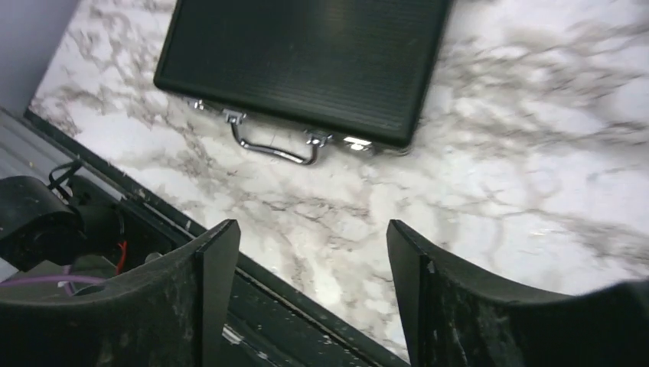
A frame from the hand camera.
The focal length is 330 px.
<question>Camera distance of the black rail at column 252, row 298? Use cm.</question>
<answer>About 38.9 cm</answer>
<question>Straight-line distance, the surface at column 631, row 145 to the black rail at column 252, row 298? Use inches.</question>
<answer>About 16.3 in</answer>
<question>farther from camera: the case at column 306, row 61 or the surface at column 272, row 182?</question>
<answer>The surface at column 272, row 182</answer>
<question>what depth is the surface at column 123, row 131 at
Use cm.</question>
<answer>About 45.7 cm</answer>
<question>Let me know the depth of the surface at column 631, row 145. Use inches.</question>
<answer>About 12.0 in</answer>
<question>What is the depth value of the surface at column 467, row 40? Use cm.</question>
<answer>About 35.0 cm</answer>
